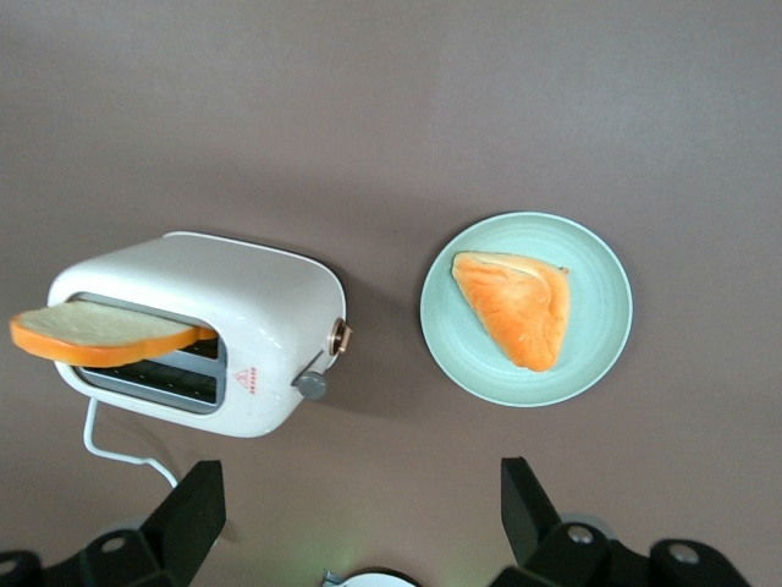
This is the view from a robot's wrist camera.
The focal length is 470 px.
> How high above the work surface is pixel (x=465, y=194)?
0.000 metres
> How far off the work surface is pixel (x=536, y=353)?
0.034 metres
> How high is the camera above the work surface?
0.472 metres
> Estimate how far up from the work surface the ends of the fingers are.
0.342 metres
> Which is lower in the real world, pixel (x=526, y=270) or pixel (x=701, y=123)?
Pixel (x=701, y=123)
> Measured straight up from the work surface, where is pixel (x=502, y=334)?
0.040 metres
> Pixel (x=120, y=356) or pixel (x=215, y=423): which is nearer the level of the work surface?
Pixel (x=215, y=423)
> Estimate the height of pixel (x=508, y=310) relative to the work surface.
0.047 metres
